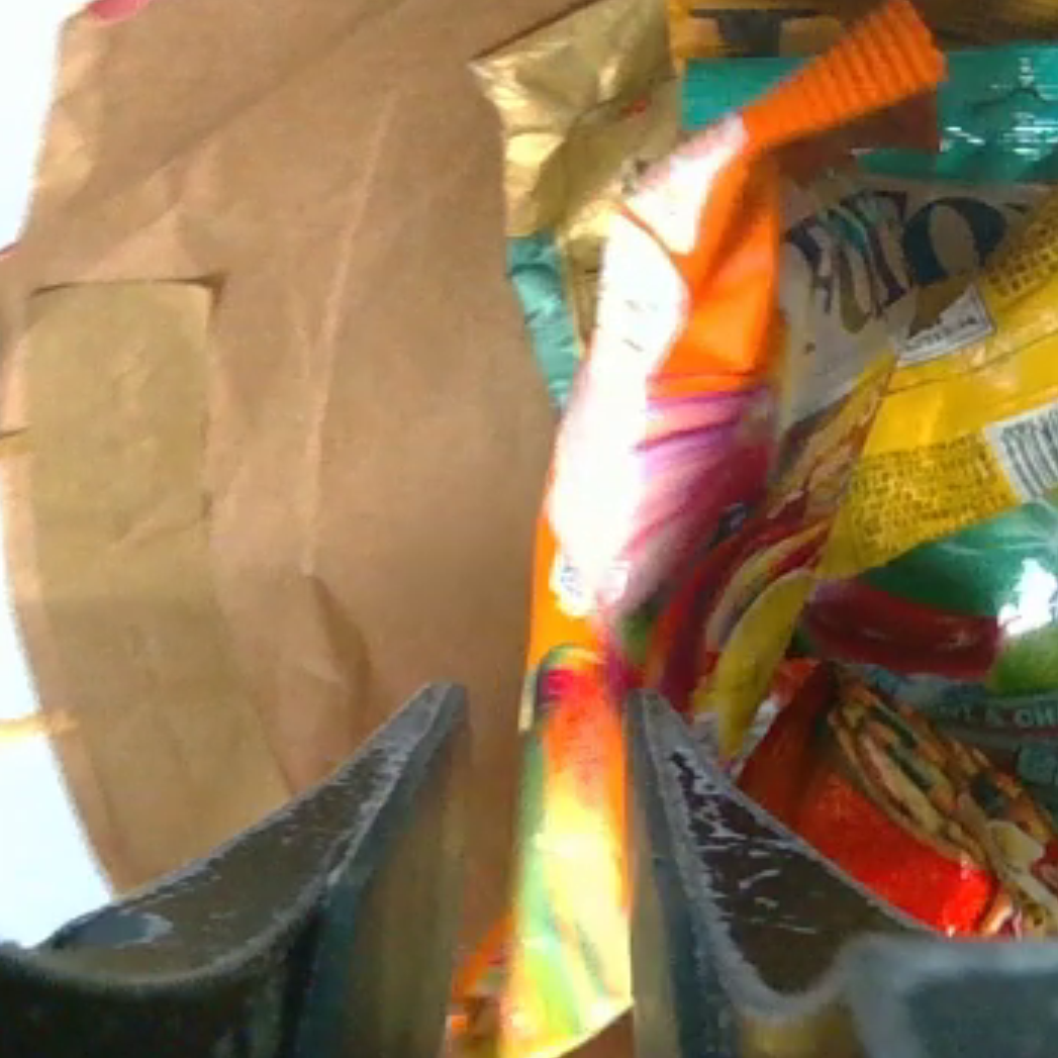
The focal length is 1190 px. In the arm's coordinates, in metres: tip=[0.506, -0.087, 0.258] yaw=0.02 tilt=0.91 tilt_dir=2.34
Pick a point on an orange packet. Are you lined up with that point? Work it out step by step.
Orange packet: pixel (674, 356)
Going straight down, the gripper lands at: (603, 724)
Offset right in the picture: about 0.011 m
Offset up in the picture: about 0.047 m
Picture right, in the arm's axes = (cos(yaw), sin(yaw)) = (cos(0.02), sin(0.02)) = (1.000, 0.020)
Picture up, in the arm's axes = (-sin(yaw), cos(yaw)) = (-0.020, 1.000)
Move = offset right * picture right + offset up * picture up = 0.011 * (1.000, 0.020) + 0.047 * (-0.020, 1.000) = (0.010, 0.047) m
Goal = tip + move = (0.506, -0.087) + (0.010, 0.047) = (0.516, -0.040) m
Distance to move = sqrt(0.010^2 + 0.047^2) = 0.048 m
Lined up (within 0.02 m)? 0.048 >= 0.02, so no
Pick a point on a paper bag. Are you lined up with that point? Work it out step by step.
Paper bag: pixel (265, 356)
Going straight down, the gripper lands at: (603, 724)
Offset right in the picture: about -0.160 m
Offset up in the picture: about 0.035 m
Picture right, in the arm's axes = (cos(yaw), sin(yaw)) = (cos(0.02), sin(0.02)) = (1.000, 0.020)
Picture up, in the arm's axes = (-sin(yaw), cos(yaw)) = (-0.020, 1.000)
Move = offset right * picture right + offset up * picture up = -0.160 * (1.000, 0.020) + 0.035 * (-0.020, 1.000) = (-0.161, 0.032) m
Goal = tip + move = (0.506, -0.087) + (-0.161, 0.032) = (0.345, -0.055) m
Distance to move = sqrt((-0.161)^2 + 0.032^2) = 0.164 m
Lined up (within 0.02 m)? 0.164 >= 0.02, so no
